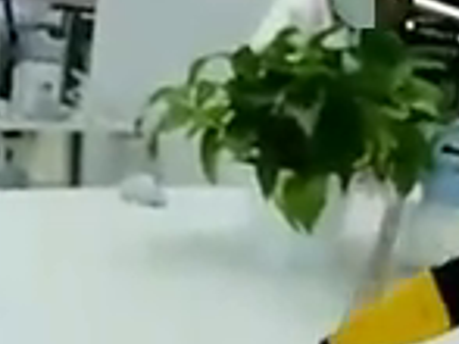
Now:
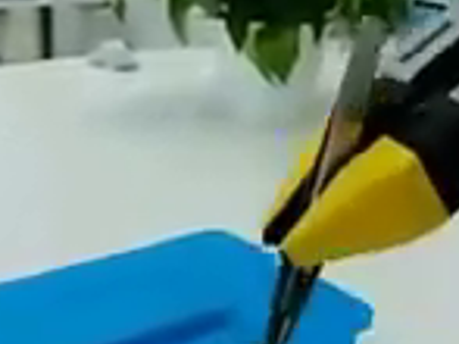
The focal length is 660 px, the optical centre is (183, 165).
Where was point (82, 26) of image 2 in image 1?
[112, 155]
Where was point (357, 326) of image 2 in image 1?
out of view
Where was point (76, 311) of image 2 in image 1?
out of view
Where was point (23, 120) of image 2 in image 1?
[50, 248]
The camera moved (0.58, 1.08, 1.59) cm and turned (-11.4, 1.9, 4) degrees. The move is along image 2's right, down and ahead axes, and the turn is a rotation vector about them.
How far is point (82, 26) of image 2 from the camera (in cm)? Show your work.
Same point in image 1: (112, 155)
Lens distortion: small
With the camera's turn undone = (112, 155) rotated by (11.4, -1.9, -4) degrees = (83, 27)
Disparity in x = 83 - 82 = 1 px, too small to triangulate
Estimated depth ≈ 309.9 cm
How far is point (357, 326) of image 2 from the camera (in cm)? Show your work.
Same point in image 1: out of view, so can't triangulate
Estimated depth ≈ 28.7 cm
